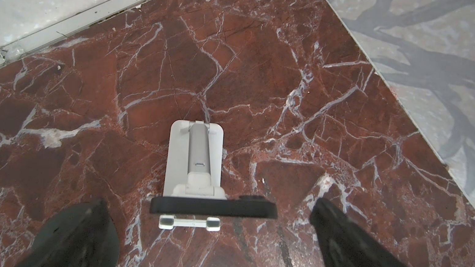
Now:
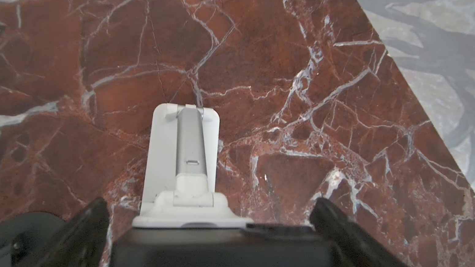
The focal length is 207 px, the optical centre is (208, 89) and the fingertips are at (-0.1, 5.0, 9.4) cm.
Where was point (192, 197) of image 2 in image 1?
[198, 189]
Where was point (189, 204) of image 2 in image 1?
[196, 193]
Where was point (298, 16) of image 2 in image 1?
[290, 44]
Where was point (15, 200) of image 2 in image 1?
[71, 193]
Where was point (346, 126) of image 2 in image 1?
[335, 137]
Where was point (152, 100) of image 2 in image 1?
[169, 117]
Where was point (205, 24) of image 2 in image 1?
[211, 55]
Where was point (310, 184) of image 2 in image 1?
[303, 187]
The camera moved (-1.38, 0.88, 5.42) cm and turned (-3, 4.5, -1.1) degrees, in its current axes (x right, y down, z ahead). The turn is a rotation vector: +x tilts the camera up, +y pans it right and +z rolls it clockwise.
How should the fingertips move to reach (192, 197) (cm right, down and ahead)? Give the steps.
Same point in image 1: (198, 189)
Lens distortion: small, but non-square pixels can throw off triangulation
Depth ≈ 12.5 cm
Right of the camera ≈ -1.0 cm
Down from the camera ≈ 6.1 cm
Offset = (right, down, depth) - fingertips = (-1.0, 6.1, 12.5) - (-0.1, 5.0, 9.4) = (-0.9, 1.1, 3.1) cm
Would the fingertips close on that exact spot? no
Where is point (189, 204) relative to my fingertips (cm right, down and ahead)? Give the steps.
Same point in image 1: (196, 193)
Lens distortion: small
With the camera's turn undone = (196, 193) rotated by (3, -4.5, 1.1) degrees = (178, 180)
Shift in y = 180 - 204 = -24 px
Pixels from centre = 180 - 89 = 91 px
Depth = (focal length * move down - pixels from centre * move ahead) / shift = (207 * 0.88 - 91 * 5.42) / (-24) = (182.16 - 493.22) / (-24) = -311.06 / (-24) = 13.0 cm
Right of the camera ≈ -1.2 cm
Down from the camera ≈ 6.7 cm
Offset = (right, down, depth) - fingertips = (-1.2, 6.7, 13.0) - (-0.1, 5.0, 9.4) = (-1.1, 1.7, 3.6) cm
Would the fingertips close on that exact spot? no
